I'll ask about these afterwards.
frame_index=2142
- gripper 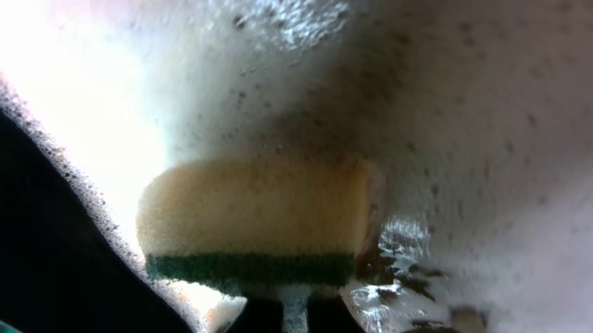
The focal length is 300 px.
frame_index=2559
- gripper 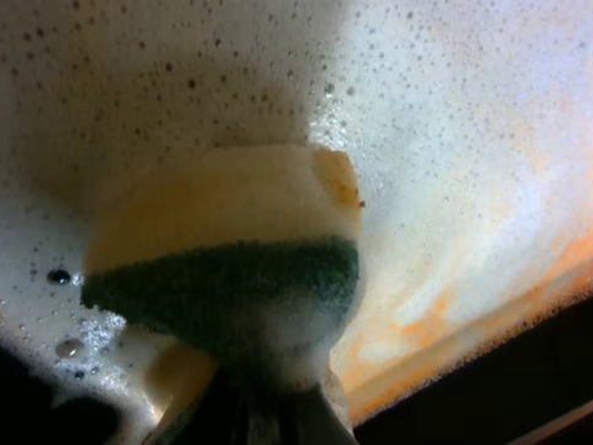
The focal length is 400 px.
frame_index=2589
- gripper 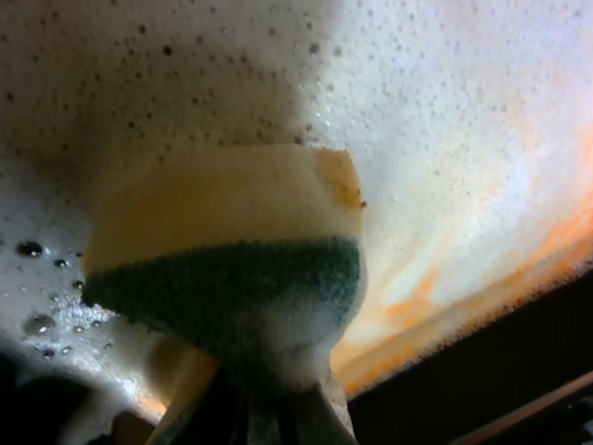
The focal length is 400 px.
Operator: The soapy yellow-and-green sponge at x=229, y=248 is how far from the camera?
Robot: 6.9 cm
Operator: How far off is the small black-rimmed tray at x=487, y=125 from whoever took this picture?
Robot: 10.7 cm
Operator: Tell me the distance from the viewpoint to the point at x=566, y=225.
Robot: 14.7 cm
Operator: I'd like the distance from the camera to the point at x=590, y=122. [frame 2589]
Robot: 11.9 cm
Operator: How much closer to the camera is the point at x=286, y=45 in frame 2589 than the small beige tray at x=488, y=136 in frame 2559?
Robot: 3.0 cm
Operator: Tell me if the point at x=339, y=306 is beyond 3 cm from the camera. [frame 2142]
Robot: yes
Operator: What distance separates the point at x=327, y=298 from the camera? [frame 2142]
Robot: 6.8 cm
